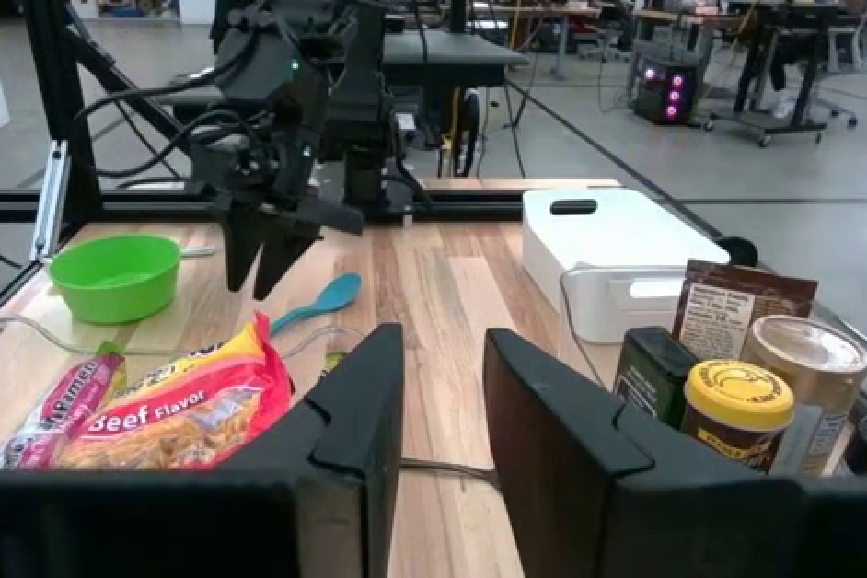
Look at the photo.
Looking at this wrist camera image, in which direction, left or right, would the yellow-lidded jar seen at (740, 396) have to be shifted to sit in line with the gripper?
=> left
Compared to the yellow-lidded jar, is the ramen packet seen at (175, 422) more to the left or to the right in this photo?
=> left
To steer the gripper away from the ramen packet, which vertical direction in the image is correct?
=> up
fingertips past the ramen packet after moving the gripper 23 centimetres forward?
=> Yes.
